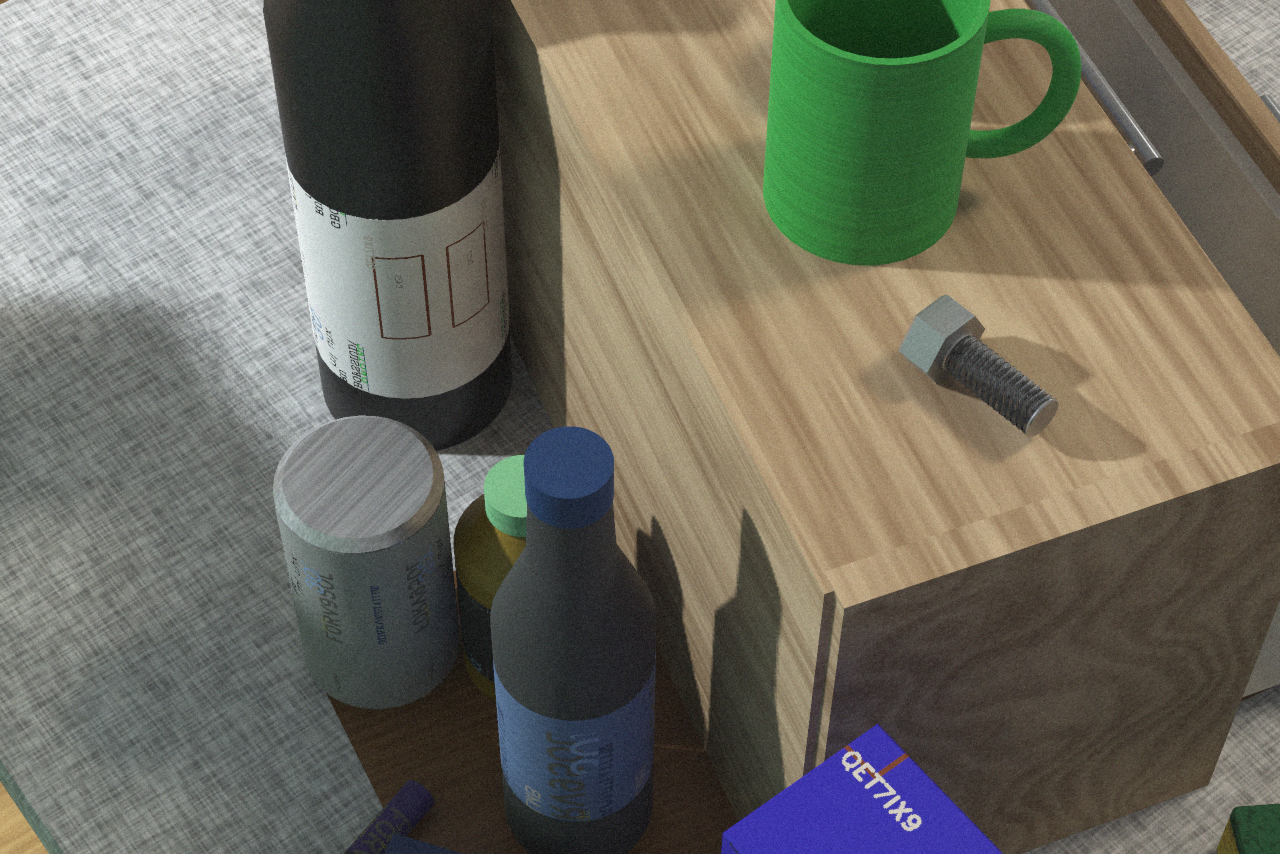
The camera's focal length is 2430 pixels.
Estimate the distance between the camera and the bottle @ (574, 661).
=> 33.5 inches
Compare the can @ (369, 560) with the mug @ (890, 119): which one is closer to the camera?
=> the mug
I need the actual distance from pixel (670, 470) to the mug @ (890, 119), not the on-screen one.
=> 7.1 inches
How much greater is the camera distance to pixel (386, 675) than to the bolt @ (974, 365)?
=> 7.1 inches
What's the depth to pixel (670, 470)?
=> 36.1 inches
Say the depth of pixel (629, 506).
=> 39.5 inches
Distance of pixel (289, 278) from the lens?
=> 45.6 inches
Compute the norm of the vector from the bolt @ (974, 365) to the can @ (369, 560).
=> 10.0 inches
